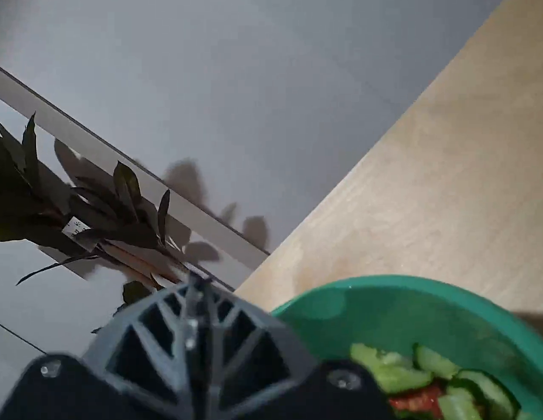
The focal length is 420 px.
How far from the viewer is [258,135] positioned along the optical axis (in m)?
1.582

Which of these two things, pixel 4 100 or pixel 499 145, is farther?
pixel 4 100

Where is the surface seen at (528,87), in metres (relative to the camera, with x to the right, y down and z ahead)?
(0.181, -0.083, 0.286)

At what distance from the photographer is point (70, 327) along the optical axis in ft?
6.609

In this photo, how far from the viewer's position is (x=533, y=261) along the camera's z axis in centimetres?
21.5

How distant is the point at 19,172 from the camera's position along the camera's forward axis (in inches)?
49.79

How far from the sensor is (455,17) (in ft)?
4.070

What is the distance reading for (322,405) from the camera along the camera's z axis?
7.4 centimetres

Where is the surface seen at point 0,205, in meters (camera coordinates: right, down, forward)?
(-0.845, -0.001, 1.173)

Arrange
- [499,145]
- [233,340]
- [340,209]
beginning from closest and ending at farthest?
[233,340] → [499,145] → [340,209]

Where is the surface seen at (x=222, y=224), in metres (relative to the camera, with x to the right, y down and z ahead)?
(-0.196, 0.066, 1.732)

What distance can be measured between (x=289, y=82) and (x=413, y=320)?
4.615 ft

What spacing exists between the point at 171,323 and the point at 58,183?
5.059ft

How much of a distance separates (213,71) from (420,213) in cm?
129.3

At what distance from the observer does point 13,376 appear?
1929mm

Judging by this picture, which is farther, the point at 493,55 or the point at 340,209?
the point at 340,209

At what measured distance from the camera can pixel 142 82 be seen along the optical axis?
1476 millimetres

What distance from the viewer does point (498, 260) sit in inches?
9.29

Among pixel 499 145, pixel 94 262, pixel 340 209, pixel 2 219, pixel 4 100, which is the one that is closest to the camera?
pixel 499 145

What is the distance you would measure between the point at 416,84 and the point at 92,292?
1.635 meters

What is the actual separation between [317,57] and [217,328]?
1.482 meters

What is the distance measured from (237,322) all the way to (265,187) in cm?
158.8

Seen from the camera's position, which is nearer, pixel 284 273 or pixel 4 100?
pixel 284 273
